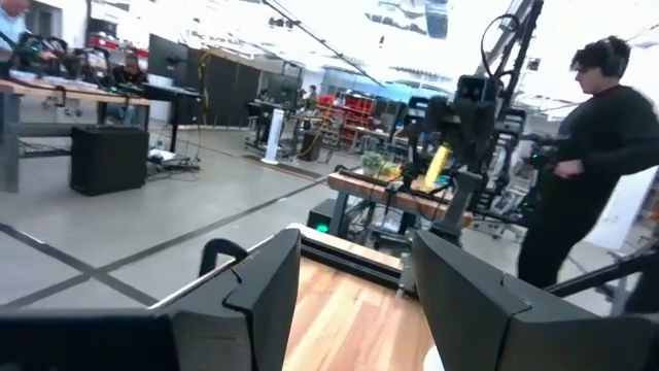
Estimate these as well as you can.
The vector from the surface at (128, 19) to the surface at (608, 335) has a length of 546.6 cm.
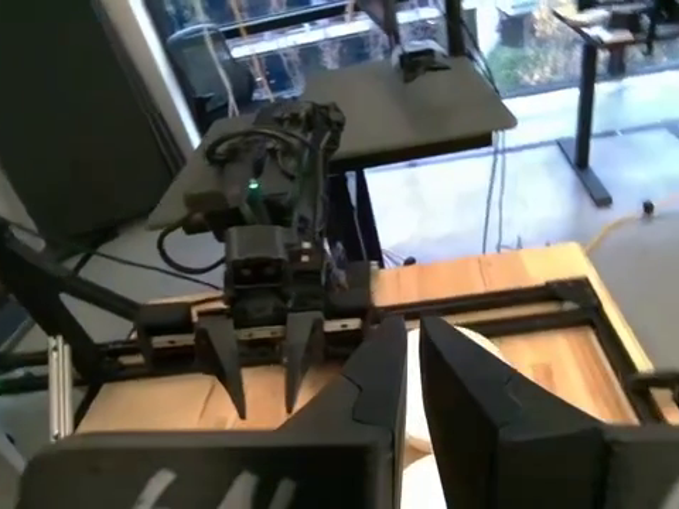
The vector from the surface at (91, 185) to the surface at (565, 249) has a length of 310.9 cm.
